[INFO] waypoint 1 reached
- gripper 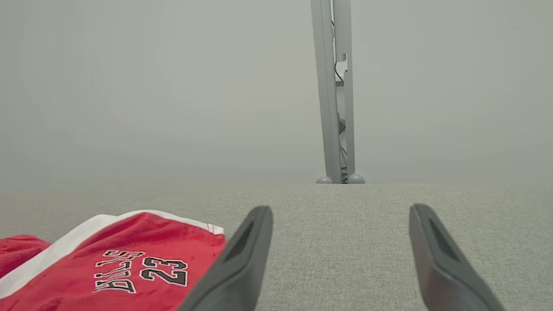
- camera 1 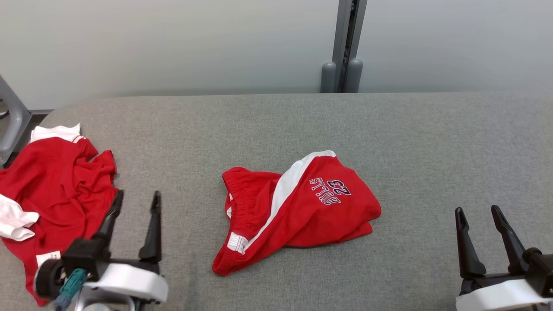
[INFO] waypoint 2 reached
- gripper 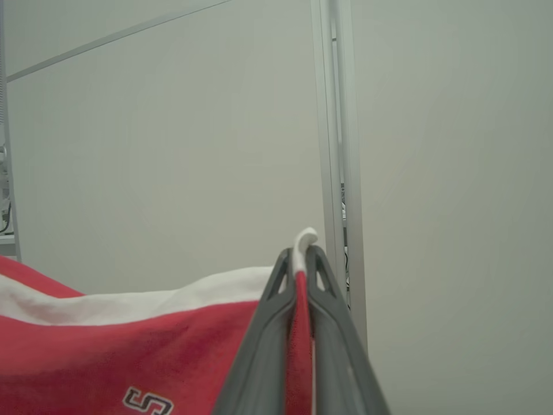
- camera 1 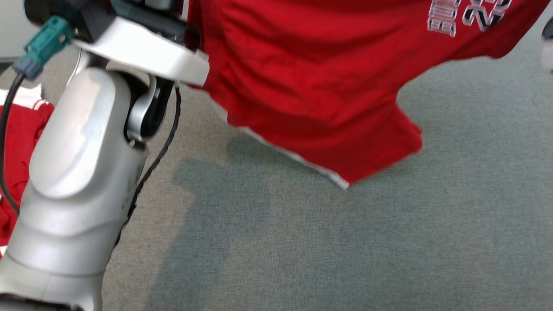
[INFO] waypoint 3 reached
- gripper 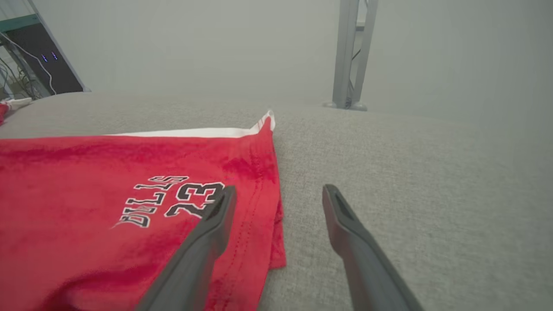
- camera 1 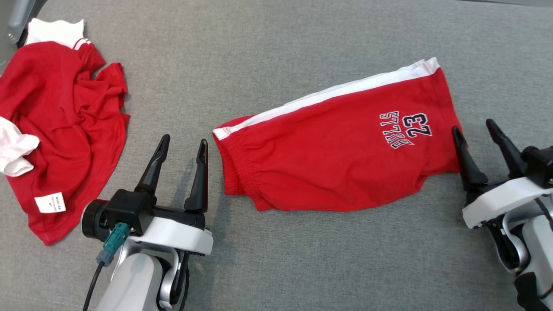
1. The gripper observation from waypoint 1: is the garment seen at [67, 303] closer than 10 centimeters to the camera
No
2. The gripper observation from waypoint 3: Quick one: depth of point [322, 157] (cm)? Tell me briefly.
Estimated at 18.0 centimeters.
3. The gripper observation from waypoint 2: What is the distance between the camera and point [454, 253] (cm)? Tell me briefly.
Close to 47.1 centimeters.
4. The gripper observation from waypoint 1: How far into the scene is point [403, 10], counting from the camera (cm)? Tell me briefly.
Around 61.9 centimeters.
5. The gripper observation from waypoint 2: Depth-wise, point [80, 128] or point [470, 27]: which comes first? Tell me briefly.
Going with point [470, 27].
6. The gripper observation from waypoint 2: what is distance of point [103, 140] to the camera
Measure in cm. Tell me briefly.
Point [103, 140] sits about 81.9 centimeters away.
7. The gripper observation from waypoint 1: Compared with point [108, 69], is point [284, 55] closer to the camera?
Yes
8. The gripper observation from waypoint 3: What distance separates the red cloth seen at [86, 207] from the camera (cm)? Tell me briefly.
Its depth is about 13.6 centimeters.
